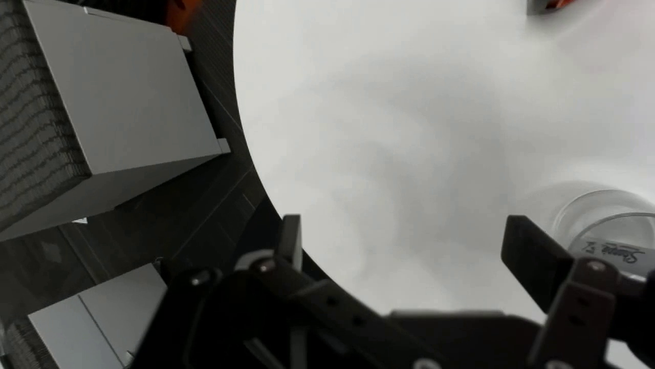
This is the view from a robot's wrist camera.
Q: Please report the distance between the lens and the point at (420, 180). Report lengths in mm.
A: 374 mm
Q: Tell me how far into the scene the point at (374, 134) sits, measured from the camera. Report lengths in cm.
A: 38.7 cm
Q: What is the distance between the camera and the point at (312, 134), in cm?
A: 41.8 cm
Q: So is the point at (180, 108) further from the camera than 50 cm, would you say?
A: yes
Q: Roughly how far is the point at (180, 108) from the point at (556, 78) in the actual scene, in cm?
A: 112.1 cm
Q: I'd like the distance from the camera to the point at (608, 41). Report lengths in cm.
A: 29.1 cm
